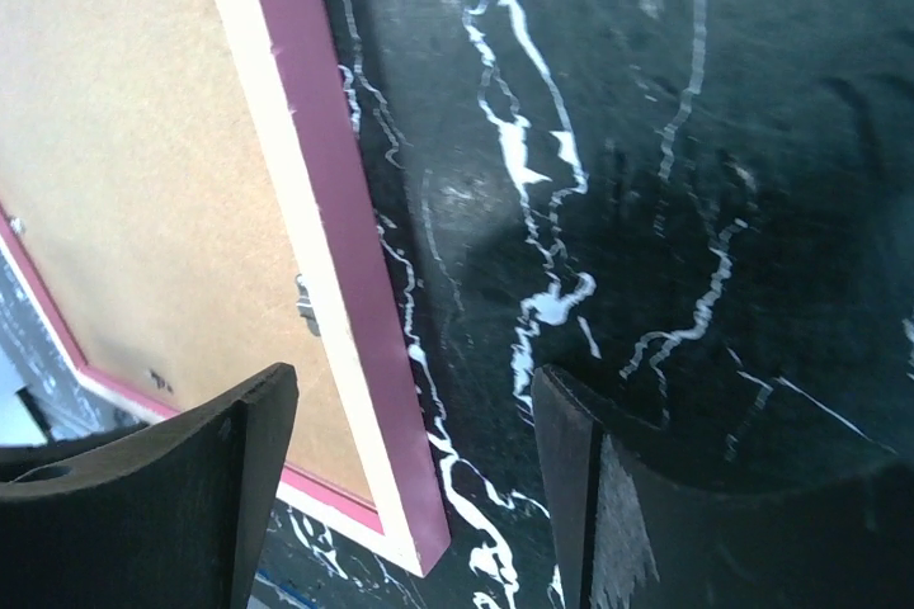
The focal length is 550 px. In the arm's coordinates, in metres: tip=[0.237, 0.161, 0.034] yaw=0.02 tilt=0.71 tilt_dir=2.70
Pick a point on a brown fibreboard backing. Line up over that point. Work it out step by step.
Brown fibreboard backing: at (89, 89)
Where the gripper would land: (461, 334)
Gap right in the image ~ -0.184 m
Gap up in the image ~ 0.049 m
Image right, in the arm's axes = (cos(yaw), sin(yaw)) = (cos(0.02), sin(0.02)) = (1.000, 0.020)
Image up, in the arm's axes = (-sin(yaw), cos(yaw)) = (-0.020, 1.000)
Move = gap right * image right + gap up * image up = -0.184 * (1.000, 0.020) + 0.049 * (-0.020, 1.000) = (-0.185, 0.045) m
Goal = tip + move = (0.237, 0.161) + (-0.185, 0.045) = (0.052, 0.206) m
Distance to move = sqrt((-0.185)**2 + 0.045**2) = 0.190 m
Lined up already (within 0.02 m)? 0.190 >= 0.02, so no
